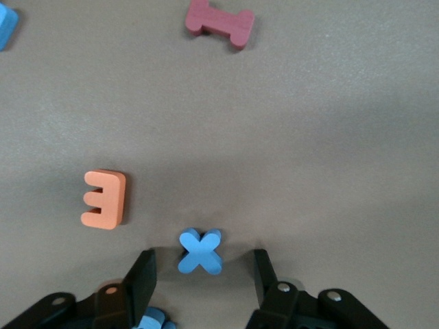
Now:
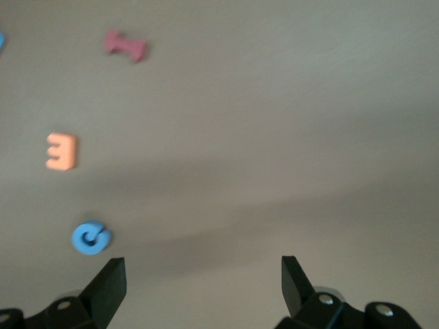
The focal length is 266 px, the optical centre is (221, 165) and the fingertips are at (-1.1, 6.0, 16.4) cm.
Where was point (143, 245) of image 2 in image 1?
out of view
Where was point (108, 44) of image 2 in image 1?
[191, 21]
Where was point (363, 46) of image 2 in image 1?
out of view
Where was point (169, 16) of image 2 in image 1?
out of view
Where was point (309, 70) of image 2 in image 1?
out of view
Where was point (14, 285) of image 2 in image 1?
out of view
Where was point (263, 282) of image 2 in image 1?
out of view
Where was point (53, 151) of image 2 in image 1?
[93, 199]
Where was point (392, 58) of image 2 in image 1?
out of view
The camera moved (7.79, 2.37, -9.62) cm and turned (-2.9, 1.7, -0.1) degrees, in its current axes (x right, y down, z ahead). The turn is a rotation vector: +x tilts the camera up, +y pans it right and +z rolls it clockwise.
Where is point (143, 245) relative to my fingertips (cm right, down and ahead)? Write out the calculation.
Match in image 1: out of view, so can't triangulate
Depth by eye ≈ 26.2 cm
Right of the camera = (x − centre x) × depth / focal length = (143 − 221) × 26.2 / 266 = -7.7 cm
Down from the camera = (y − centre y) × depth / focal length = (245 − 165) × 26.2 / 266 = 7.9 cm
Offset = (right, down, depth) − fingertips = (-7.7, 7.9, 26.2) − (-1.1, 6.0, 16.4) = (-6.6, 1.9, 9.8) cm
Between the fingers? no
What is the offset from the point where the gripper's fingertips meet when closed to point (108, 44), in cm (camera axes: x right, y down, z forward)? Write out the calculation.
Match in image 1: (191, 21)
Lens distortion: small
With the camera's turn undone = (191, 21) rotated by (2.9, -1.7, 0.1) degrees = (182, 2)
Parallax in x = 182 − 108 = 74 px
Pixels from centre = 182 − 221 = -39 px
Depth = (focal length × move right − pixels from centre × move ahead) / parallax = (266 × 7.79 − (-39) × (-9.62)) / 74 = (2072.14 − 375.18) / 74 = 1696.96 / 74 = 22.9 cm
Right of the camera = (x − centre x) × depth / focal length = (108 − 221) × 22.9 / 266 = -9.7 cm
Down from the camera = (y − centre y) × depth / focal length = (44 − 165) × 22.9 / 266 = -10.4 cm
Offset = (right, down, depth) − fingertips = (-9.7, -10.4, 22.9) − (-1.1, 6.0, 16.4) = (-8.6, -16.4, 6.5) cm
Between the fingers? no
